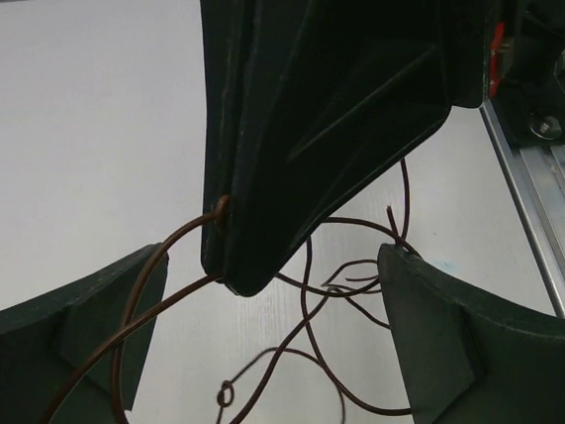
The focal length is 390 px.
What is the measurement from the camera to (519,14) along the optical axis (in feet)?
0.324

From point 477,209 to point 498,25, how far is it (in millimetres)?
282

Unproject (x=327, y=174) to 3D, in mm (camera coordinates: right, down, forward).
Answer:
(12, -10, 103)

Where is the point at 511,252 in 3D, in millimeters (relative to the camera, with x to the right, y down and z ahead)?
(196, 34, 327)

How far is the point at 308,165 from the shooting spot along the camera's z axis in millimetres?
97

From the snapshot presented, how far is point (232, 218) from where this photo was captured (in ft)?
0.314

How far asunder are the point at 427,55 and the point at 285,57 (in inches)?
1.71

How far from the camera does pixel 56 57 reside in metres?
0.495

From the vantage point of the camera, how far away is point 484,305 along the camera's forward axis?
84 mm

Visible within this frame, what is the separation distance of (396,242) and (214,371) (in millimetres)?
186

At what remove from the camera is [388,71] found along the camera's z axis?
0.097m

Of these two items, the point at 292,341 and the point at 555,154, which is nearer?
the point at 292,341

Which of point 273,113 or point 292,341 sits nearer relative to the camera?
point 273,113

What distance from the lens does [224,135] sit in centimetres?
9.2

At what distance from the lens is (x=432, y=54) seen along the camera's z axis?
0.324 ft

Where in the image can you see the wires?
(304,292)

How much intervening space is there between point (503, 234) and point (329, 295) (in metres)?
0.164

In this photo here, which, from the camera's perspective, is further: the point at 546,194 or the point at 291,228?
the point at 546,194
